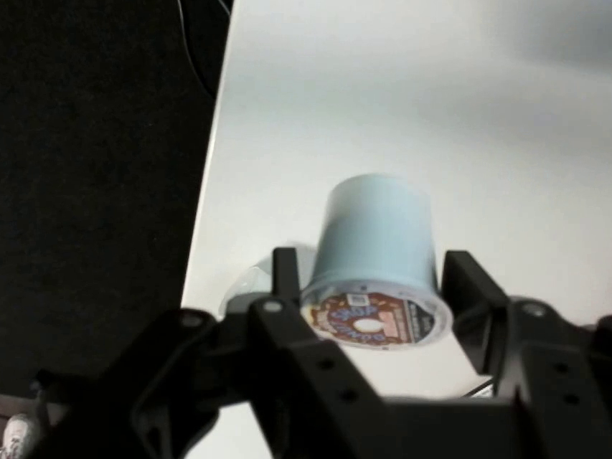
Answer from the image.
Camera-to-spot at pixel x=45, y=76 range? 45.8 inches
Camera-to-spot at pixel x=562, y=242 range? 12.2 inches
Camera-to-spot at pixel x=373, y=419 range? 3.2 inches
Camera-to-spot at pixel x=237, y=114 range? 10.4 inches
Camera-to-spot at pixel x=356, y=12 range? 9.2 inches
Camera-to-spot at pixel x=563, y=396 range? 3.6 inches
